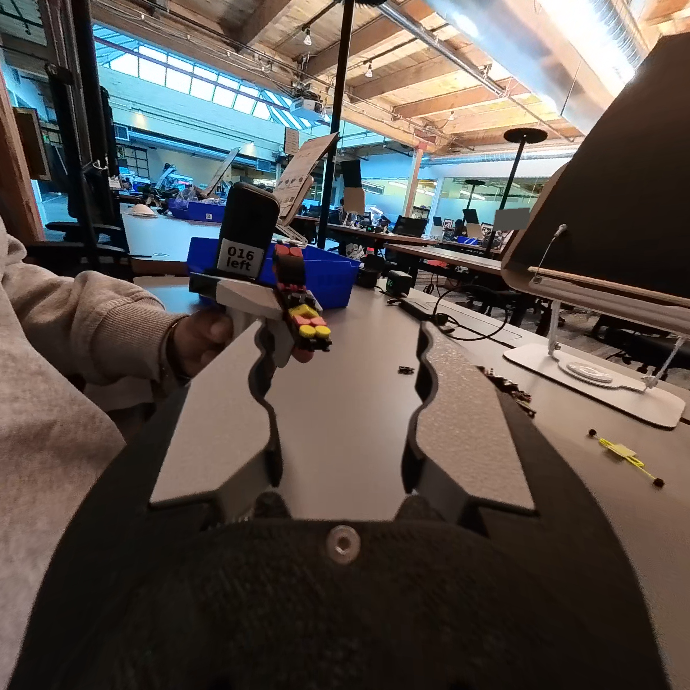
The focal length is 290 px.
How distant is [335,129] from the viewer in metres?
1.574

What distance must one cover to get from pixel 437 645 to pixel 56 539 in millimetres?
171

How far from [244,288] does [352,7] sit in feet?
6.548

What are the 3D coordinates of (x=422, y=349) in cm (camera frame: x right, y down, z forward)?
(3.4, 0.2, 12.7)

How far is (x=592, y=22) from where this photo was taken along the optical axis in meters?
2.448

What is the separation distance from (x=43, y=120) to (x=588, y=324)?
8.880 metres

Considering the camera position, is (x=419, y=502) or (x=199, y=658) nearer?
(x=199, y=658)

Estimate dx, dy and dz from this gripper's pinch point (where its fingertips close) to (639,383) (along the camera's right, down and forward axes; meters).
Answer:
(0.485, 0.079, 0.325)

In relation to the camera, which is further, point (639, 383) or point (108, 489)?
point (639, 383)

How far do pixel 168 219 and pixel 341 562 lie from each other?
201.4cm

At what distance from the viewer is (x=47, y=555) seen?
119 mm

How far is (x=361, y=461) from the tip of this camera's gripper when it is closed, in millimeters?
149

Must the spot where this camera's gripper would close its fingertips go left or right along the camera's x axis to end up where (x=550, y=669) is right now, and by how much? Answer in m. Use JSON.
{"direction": "right", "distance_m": 0.027}

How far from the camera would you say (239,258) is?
27.8cm

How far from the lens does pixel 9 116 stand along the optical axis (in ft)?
3.969

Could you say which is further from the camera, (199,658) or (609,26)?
(609,26)

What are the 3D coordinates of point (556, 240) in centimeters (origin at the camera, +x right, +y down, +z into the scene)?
(32.6, -16.1, 44.6)

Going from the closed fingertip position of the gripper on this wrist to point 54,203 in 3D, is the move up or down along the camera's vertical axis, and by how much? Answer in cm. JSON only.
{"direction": "up", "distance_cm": 178.1}

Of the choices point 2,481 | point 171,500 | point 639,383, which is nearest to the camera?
point 171,500

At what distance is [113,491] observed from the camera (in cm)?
6.2

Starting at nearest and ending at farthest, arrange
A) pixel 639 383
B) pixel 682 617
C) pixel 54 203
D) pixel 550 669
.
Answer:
pixel 550 669, pixel 682 617, pixel 639 383, pixel 54 203

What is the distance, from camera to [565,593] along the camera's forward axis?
0.156 feet

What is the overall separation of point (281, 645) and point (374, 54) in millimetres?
6553

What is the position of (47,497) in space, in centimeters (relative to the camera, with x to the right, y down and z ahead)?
(-14.6, 7.5, 14.2)

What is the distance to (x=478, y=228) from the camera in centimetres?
437.6

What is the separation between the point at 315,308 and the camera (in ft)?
0.530

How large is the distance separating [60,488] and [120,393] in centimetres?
14.3
